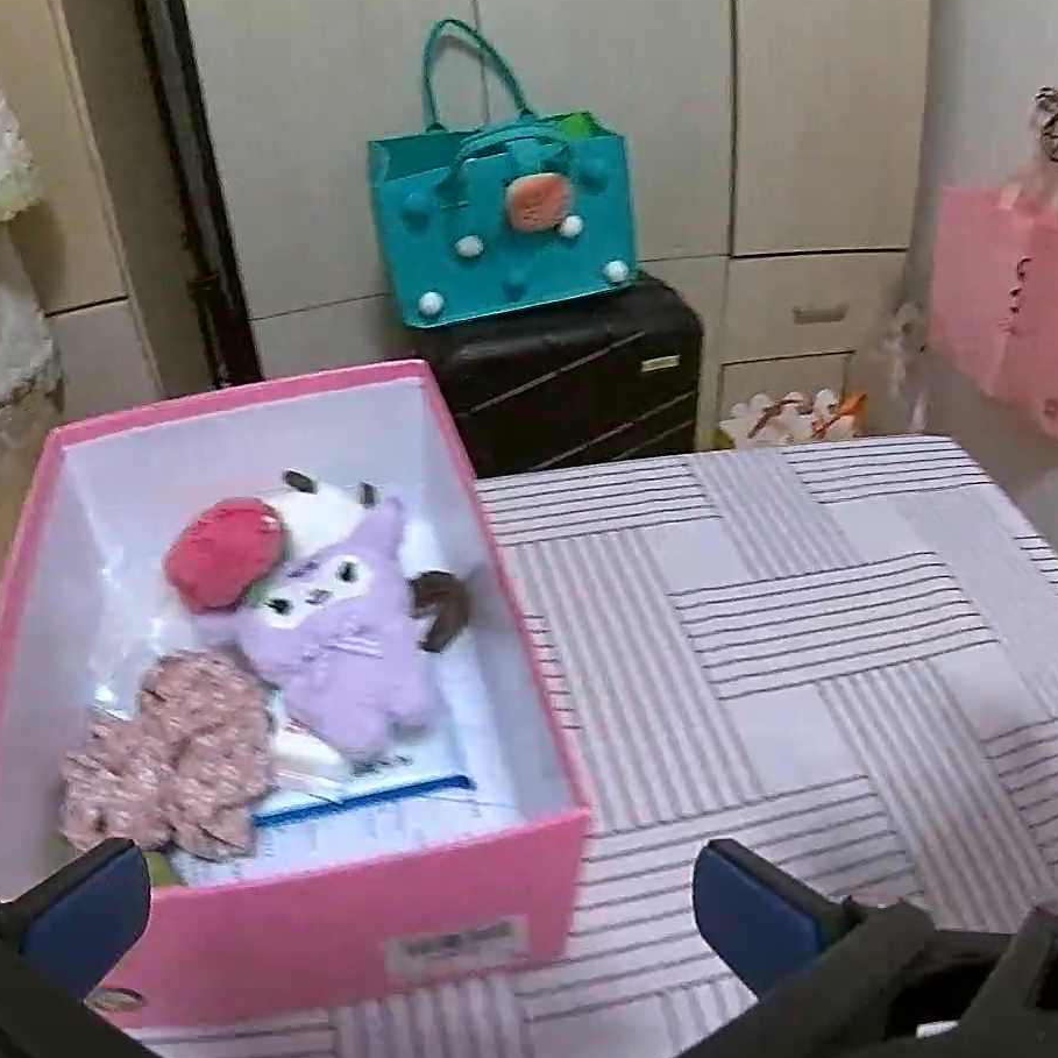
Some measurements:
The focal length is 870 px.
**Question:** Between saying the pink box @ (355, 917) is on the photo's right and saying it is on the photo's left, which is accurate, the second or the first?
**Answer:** The second.

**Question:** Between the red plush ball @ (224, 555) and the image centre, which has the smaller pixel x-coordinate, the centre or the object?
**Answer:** The object.

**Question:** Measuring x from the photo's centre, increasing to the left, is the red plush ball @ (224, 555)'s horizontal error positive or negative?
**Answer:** Positive.

